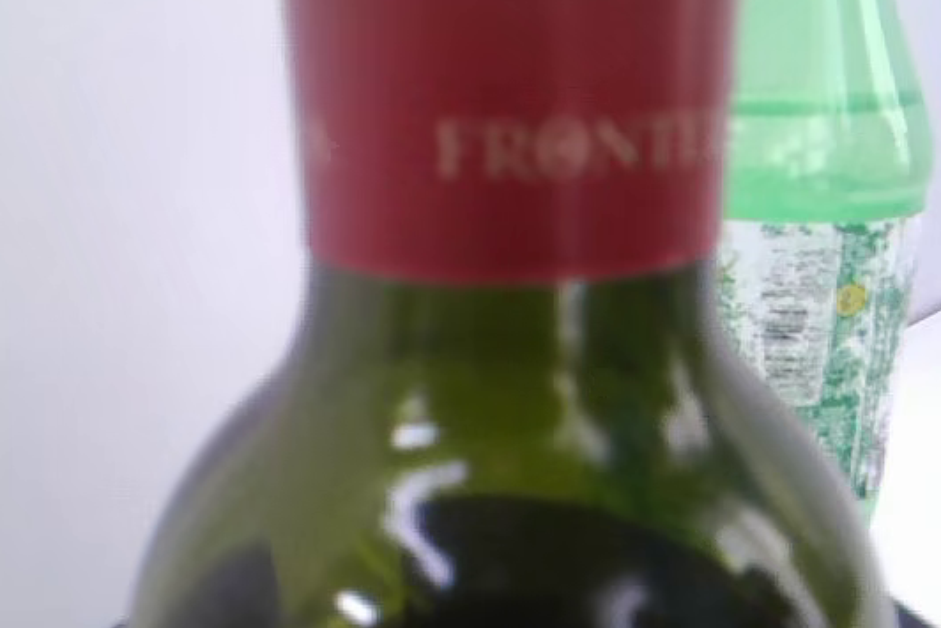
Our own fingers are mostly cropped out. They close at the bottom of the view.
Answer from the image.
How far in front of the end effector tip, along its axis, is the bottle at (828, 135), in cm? 5.7 cm
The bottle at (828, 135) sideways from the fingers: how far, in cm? 5.5 cm right
